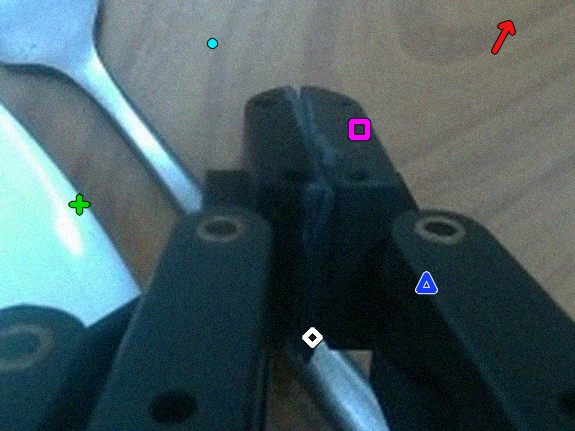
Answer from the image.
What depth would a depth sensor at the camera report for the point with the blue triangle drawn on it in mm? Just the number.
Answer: 70
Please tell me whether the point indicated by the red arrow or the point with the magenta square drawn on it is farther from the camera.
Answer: point indicated by the red arrow
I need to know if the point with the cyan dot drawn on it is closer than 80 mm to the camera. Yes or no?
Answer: no
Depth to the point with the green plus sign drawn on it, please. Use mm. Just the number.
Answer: 75
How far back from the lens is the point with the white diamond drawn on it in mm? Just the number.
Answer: 88
